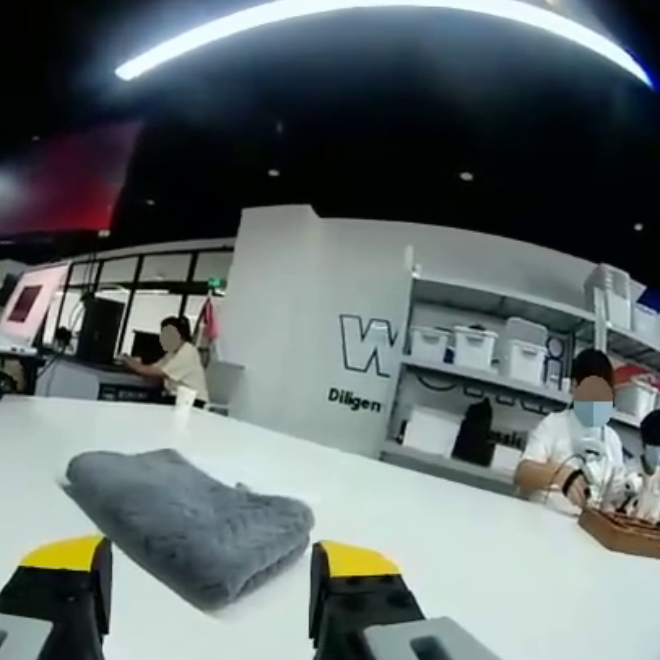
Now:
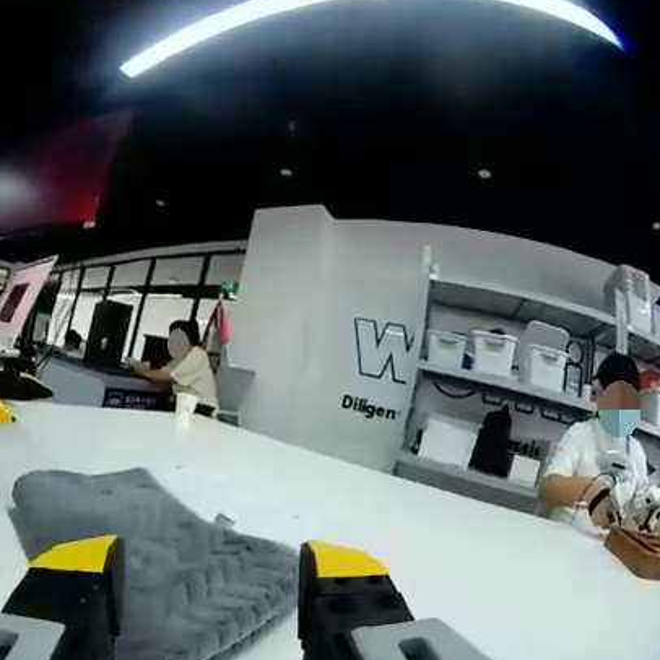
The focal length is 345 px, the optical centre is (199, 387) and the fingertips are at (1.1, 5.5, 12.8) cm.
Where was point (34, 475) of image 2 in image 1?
[86, 455]
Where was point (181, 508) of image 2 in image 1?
[208, 478]
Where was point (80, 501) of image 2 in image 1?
[127, 475]
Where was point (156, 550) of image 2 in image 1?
[197, 505]
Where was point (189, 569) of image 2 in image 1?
[226, 517]
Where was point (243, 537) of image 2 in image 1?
[262, 496]
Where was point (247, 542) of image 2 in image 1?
[266, 499]
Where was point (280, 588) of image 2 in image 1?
[296, 529]
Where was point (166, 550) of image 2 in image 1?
[204, 505]
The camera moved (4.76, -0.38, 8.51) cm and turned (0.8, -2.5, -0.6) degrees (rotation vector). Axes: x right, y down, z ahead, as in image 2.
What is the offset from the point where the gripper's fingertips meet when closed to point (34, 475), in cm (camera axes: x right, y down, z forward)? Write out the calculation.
Same point in image 1: (86, 455)
Lens distortion: too large to triangulate
Depth by eye ≈ 31.8 cm
Right of the camera ≈ -17.0 cm
Down from the camera ≈ 9.1 cm
From the fingertips = (right, down, depth) - fingertips = (-17.0, 9.1, 31.8) - (1.1, 5.5, 12.8) = (-18.1, 3.6, 19.0) cm
Between the fingers? no
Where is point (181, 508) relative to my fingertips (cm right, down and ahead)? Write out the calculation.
Same point in image 1: (208, 478)
Lens distortion: small
Without the rotation = (208, 478) rotated by (-0.8, 2.5, 0.6) degrees = (222, 484)
Disparity in x = 222 - 181 = 41 px
Pixels from centre = 222 - 199 = 23 px
Depth = (focal length * move right - pixels from centre * move ahead) / disparity = (345 * 4.76 - 23 * 8.51) / 41 = (1642.2 - 195.73) / 41 = 1446.47 / 41 = 35.3 cm
Right of the camera ≈ -2.0 cm
Down from the camera ≈ 13.0 cm
From the fingertips = (right, down, depth) - fingertips = (-2.0, 13.0, 35.3) - (1.1, 5.5, 12.8) = (-3.1, 7.5, 22.5) cm
Between the fingers? no
